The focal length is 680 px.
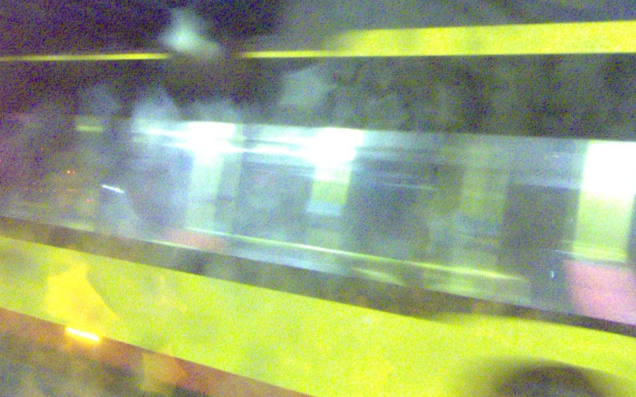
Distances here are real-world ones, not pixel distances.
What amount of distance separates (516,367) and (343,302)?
3.71 feet

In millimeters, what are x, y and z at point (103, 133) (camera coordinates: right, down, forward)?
(-2208, -649, 6849)

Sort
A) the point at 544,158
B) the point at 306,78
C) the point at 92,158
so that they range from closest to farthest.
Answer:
the point at 306,78, the point at 544,158, the point at 92,158

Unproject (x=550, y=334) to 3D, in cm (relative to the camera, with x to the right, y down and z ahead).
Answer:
(131, 75, 399)

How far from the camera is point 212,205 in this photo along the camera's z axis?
6990 mm

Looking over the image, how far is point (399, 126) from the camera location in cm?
453

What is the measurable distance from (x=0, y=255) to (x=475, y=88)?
4.47m

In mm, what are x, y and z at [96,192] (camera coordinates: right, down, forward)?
(-3007, -76, 9014)

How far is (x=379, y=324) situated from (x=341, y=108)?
4.75 ft

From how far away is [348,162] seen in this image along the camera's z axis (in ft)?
21.3

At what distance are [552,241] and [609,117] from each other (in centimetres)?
73

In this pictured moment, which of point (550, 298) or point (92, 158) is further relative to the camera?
point (92, 158)

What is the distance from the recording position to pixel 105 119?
576cm

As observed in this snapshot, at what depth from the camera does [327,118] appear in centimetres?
479

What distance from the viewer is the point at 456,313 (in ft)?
14.0

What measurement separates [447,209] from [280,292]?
1264 millimetres

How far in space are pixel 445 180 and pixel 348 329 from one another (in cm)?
113

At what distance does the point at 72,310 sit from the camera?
5636 mm

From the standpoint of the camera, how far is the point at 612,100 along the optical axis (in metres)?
3.98

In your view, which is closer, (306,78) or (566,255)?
(566,255)

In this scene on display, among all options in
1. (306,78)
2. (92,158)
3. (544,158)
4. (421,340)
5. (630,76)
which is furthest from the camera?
(92,158)

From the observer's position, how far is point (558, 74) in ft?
13.6

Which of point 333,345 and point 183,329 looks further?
point 183,329
